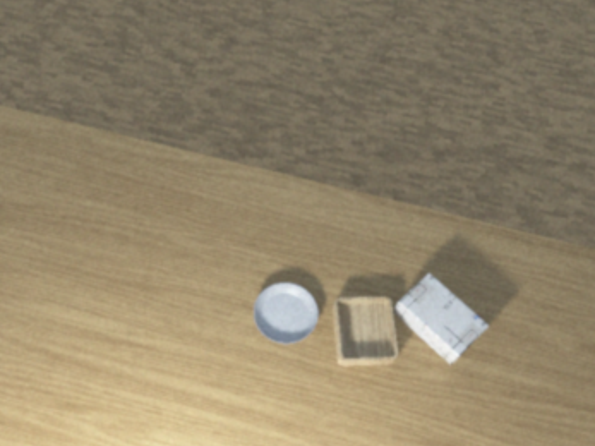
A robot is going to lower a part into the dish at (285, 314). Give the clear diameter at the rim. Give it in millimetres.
83 mm
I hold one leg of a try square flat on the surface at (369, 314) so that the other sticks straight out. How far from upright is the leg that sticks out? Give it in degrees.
0°
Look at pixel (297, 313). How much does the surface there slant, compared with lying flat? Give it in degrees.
0°
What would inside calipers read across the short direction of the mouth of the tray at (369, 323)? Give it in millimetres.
69 mm
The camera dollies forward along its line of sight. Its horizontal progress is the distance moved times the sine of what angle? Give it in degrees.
27°
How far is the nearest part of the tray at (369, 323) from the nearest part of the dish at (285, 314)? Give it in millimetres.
22 mm
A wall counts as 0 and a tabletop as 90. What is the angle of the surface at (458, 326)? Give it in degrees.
90°
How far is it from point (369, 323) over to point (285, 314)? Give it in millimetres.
112 mm
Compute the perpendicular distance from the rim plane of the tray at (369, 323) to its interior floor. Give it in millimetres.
19 mm
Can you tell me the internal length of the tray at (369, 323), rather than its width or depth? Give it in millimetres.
80 mm
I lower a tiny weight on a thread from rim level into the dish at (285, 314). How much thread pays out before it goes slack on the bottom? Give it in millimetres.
12 mm
